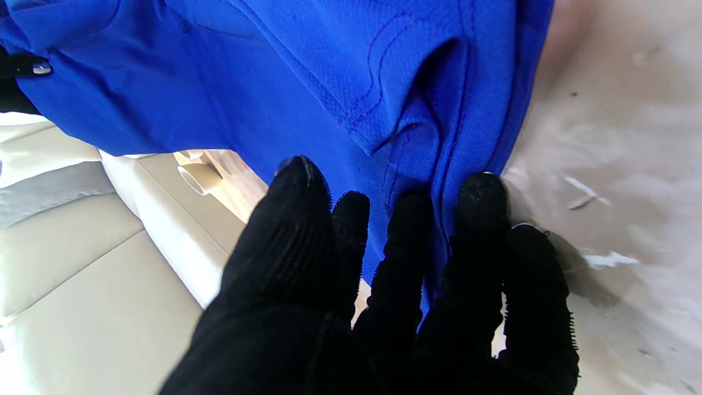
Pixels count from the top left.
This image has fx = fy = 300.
For this photo, is point (126, 225) or point (696, 74) closer to the camera? Use a full sentence. -> Weighing point (126, 225) against point (696, 74) for camera distance, the nearer is point (696, 74).
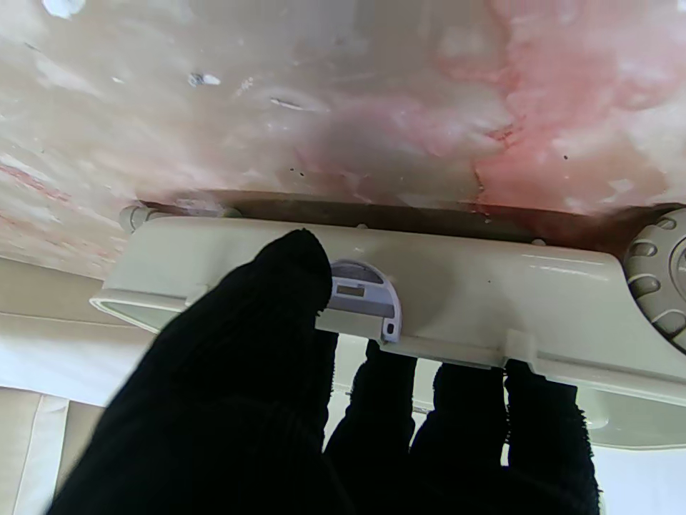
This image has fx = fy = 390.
For this photo, is point (671, 303) or point (5, 475) closer to the camera? Use a full sentence. -> Weighing point (671, 303) against point (5, 475) for camera distance, the nearer is point (671, 303).
